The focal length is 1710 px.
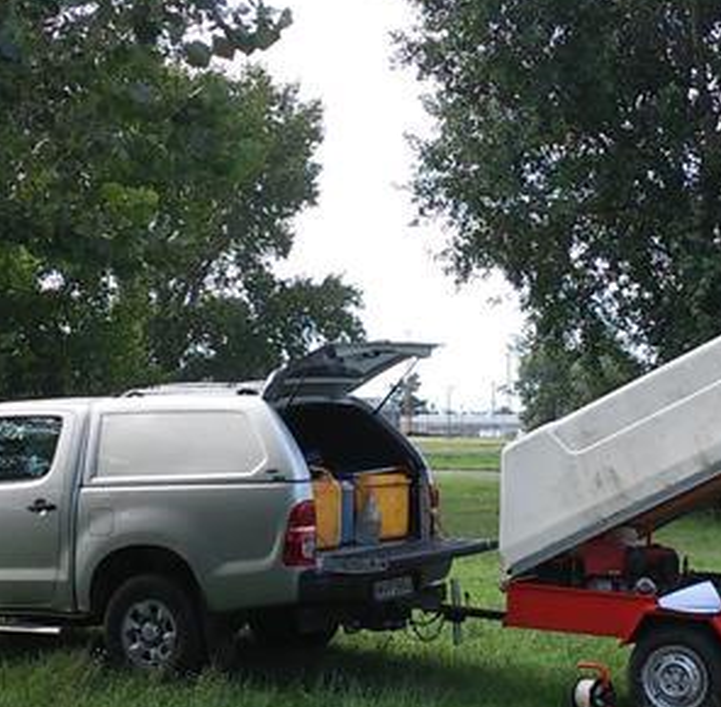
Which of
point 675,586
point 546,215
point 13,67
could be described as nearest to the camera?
point 13,67

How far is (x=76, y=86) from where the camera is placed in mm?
7149

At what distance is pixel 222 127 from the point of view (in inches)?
284

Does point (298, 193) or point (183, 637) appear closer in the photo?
point (183, 637)

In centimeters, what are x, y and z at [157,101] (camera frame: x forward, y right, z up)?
(706, -82, 101)

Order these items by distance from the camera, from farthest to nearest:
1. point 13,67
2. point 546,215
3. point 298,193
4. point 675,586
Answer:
point 298,193 > point 546,215 > point 675,586 > point 13,67

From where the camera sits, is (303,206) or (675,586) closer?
(675,586)

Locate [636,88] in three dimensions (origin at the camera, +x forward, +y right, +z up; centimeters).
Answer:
(2751, 441, 419)

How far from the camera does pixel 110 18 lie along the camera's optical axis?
22.6ft

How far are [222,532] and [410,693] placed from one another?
1549mm

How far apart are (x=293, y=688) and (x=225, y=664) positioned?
0.45 meters

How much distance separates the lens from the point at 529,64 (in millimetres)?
26654

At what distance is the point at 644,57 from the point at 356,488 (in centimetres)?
1770

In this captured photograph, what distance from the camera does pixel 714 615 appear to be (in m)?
9.47

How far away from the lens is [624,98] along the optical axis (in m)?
27.3

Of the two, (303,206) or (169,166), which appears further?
(303,206)

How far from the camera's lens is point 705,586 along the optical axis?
9.73 m

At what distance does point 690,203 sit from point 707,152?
3.44 ft

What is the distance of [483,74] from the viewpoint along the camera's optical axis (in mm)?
27190

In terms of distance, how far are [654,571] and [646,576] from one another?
54 mm

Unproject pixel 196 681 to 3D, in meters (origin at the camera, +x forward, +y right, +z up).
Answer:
(10.36, -1.01, -2.00)

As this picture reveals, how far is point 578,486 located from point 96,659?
326 centimetres

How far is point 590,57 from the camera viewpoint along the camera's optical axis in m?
26.5
